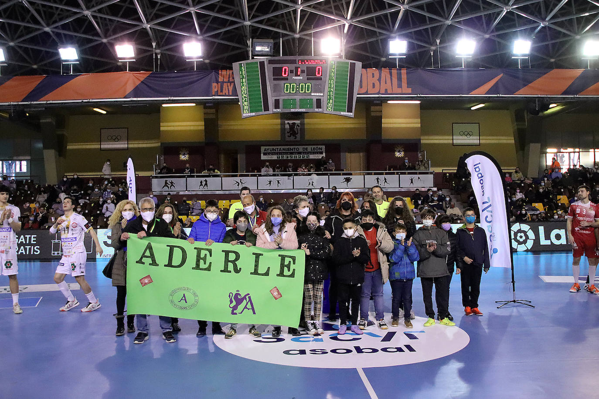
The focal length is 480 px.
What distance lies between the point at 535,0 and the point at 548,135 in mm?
16415

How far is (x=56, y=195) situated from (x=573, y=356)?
2492 cm

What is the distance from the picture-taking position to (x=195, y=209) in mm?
21438

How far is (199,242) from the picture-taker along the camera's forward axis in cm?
650

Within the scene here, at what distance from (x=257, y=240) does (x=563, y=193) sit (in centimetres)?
2205

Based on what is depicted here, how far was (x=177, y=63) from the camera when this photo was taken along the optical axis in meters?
24.8

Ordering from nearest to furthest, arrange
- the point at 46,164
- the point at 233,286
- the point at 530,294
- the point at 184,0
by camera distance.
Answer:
1. the point at 233,286
2. the point at 530,294
3. the point at 184,0
4. the point at 46,164

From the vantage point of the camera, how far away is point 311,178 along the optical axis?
80.0ft

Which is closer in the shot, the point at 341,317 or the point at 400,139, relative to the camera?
the point at 341,317

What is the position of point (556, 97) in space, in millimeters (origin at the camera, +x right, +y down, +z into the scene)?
(9858, -3928, 18469)

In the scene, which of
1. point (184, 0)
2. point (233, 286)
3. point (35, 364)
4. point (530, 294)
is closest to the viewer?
point (35, 364)

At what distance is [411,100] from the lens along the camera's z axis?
18.9 metres

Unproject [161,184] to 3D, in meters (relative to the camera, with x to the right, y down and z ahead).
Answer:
(-7.03, -0.77, 24.48)

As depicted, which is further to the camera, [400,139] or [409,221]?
[400,139]

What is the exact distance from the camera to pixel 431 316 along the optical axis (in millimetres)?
6801

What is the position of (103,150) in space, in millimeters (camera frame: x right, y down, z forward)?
(-12931, -3236, 31719)

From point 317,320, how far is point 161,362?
209 cm

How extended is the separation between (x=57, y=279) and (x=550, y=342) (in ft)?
24.5

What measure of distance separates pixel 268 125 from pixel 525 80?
16456mm

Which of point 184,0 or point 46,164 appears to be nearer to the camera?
point 184,0

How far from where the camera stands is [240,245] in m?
6.46

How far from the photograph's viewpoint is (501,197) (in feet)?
27.1

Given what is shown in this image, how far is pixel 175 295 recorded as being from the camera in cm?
636
